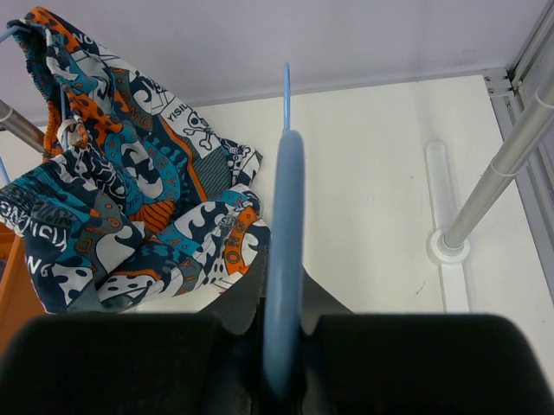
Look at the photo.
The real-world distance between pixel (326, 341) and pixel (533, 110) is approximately 25.8 centimeters.
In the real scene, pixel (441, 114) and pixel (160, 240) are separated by 53.3 centimeters, point to point.
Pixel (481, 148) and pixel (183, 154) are 51.9 centimeters apart.
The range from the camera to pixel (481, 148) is 57.9 centimeters.
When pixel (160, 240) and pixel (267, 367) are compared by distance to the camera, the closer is pixel (267, 367).
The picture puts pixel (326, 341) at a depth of 4.3 centimeters.
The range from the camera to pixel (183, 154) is 59.5 centimeters.
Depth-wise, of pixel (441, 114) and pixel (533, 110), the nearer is pixel (533, 110).
